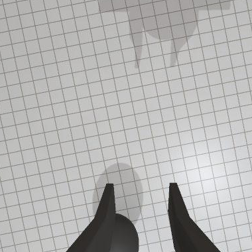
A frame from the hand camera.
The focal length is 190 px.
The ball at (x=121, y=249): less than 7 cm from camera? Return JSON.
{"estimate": false}
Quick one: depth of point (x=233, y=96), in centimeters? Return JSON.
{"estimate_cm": 20.7}
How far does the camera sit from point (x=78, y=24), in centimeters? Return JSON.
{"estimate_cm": 21.5}
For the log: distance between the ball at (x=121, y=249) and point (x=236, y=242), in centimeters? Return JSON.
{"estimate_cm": 14.1}
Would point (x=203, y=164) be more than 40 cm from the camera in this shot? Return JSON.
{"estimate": false}
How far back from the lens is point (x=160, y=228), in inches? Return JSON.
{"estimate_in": 8.7}
